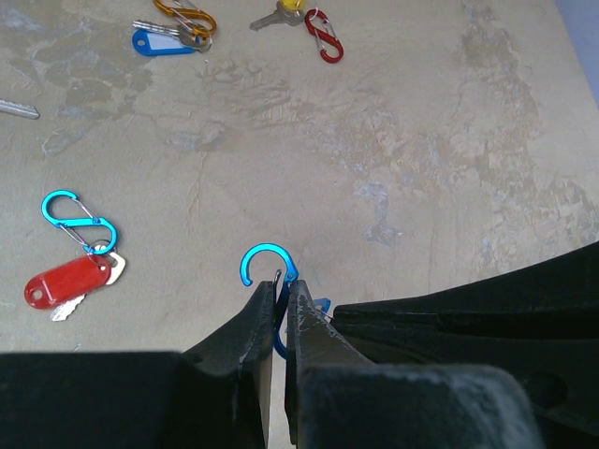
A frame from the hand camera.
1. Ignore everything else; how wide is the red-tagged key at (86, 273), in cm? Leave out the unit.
2.1
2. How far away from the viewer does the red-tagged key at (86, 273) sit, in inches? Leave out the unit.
9.0
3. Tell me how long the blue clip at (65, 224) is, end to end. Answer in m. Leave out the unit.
0.053
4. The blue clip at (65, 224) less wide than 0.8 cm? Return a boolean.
false
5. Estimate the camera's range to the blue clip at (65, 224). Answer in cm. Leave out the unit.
22.9
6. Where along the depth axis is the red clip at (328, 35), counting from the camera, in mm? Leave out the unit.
322
